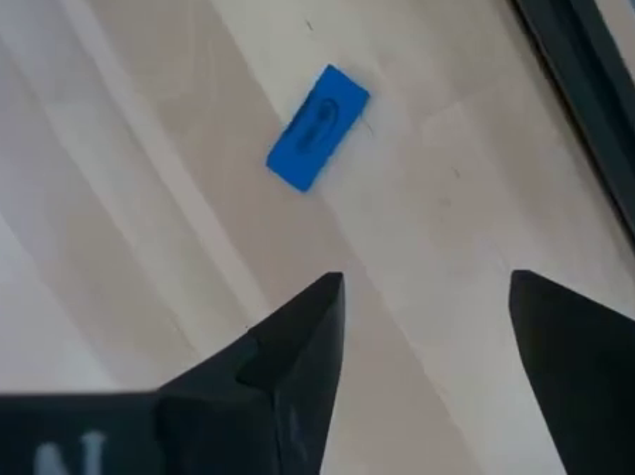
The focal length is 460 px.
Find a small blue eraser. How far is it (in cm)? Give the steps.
Position in the image: (334, 105)
Endpoints: (284, 178), (350, 79)
Size in the image = √((350 − 284)² + (178 − 79)²) = 119 px
True size ≈ 4.7 cm
Depth = focal length × true size ÷ size in the image = 460 × 4.7 ÷ 119 = 18.2 cm
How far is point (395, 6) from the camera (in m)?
0.17
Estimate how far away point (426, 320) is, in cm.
19.6
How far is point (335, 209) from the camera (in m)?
0.19
